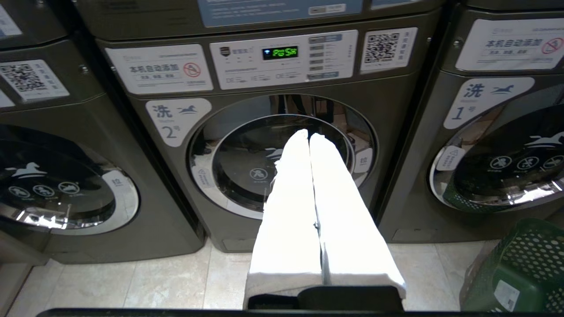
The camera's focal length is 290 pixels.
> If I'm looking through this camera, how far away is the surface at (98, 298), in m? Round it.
Close to 1.18 m.
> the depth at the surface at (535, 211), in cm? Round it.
It's 101 cm away.
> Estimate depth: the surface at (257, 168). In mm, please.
848 mm or so.
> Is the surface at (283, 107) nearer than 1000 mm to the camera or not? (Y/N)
Y.
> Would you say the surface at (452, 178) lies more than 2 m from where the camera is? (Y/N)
N.
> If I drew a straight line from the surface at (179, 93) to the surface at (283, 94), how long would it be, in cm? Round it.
Roughly 22 cm in a straight line.
